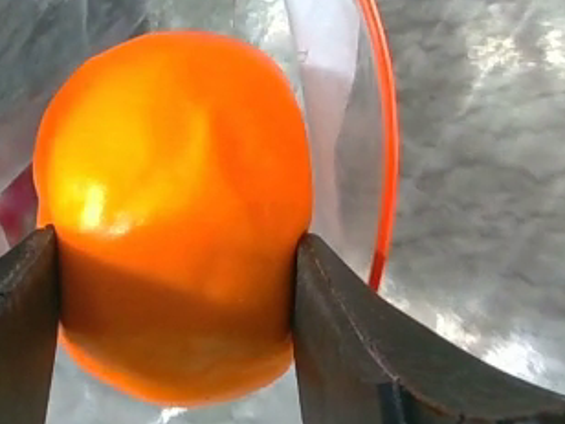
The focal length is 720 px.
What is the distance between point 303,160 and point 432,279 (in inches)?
3.45

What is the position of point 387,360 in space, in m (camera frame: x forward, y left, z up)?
(0.086, -0.012, -0.017)

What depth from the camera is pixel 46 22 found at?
237 mm

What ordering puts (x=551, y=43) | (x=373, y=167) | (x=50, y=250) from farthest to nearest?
(x=373, y=167) > (x=551, y=43) > (x=50, y=250)

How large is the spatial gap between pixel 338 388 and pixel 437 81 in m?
0.145

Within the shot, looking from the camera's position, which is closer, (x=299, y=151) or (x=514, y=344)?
(x=299, y=151)

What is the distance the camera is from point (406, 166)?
8.70 inches

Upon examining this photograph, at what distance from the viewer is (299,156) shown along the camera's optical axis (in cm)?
14.7

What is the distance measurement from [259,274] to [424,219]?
0.095 m

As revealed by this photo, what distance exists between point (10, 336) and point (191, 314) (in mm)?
41

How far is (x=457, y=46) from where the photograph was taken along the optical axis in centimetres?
21.1

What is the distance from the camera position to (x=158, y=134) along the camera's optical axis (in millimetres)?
132

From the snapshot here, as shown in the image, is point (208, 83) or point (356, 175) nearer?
point (208, 83)

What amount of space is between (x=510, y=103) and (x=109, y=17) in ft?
0.468

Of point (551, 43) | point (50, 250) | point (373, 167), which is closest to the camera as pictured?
point (50, 250)

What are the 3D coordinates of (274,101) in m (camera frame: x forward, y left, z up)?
(0.145, 0.002, 0.022)

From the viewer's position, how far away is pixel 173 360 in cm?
13.7

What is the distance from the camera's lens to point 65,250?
0.133m

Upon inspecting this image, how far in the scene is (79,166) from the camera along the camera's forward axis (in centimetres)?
13.2

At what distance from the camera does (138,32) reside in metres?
0.265

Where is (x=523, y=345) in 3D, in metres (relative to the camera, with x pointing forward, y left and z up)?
(0.208, -0.065, -0.036)

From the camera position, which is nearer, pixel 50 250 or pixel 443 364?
pixel 443 364

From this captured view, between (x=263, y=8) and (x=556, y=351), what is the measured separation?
0.453 ft
